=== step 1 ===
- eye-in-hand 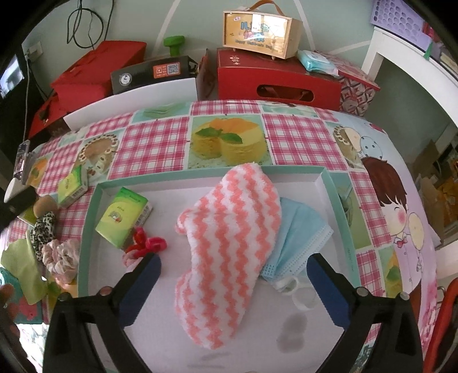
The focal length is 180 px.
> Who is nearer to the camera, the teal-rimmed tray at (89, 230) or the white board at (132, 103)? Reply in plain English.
That's the teal-rimmed tray.
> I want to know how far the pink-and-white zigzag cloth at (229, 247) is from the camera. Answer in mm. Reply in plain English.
It's roughly 139 mm from the lens.
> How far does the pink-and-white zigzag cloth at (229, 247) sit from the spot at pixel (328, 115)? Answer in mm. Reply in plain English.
Estimated: 343 mm.
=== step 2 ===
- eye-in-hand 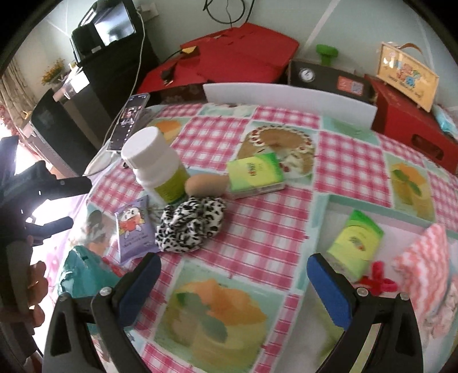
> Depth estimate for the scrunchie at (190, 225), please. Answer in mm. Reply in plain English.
Somewhere near 176 mm.
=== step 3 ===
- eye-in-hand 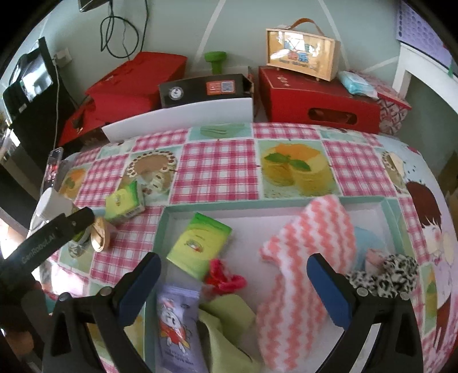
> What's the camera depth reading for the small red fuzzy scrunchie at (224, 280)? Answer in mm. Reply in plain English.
Around 147 mm.
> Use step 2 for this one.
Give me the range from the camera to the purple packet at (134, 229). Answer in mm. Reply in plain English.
I'd estimate 208 mm.
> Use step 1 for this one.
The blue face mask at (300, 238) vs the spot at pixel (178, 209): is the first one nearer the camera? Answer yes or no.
Yes.
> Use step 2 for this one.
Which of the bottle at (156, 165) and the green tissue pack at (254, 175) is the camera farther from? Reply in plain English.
The green tissue pack is farther.
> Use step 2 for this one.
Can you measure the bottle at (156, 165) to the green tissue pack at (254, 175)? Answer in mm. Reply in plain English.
roughly 112 mm
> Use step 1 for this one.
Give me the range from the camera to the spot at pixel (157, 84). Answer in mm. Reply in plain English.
It's 287 mm away.
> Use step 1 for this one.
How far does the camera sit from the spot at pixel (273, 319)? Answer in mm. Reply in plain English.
Looks like 141 mm.
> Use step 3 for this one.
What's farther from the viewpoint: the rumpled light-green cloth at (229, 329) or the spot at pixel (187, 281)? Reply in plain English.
That's the spot at pixel (187, 281).
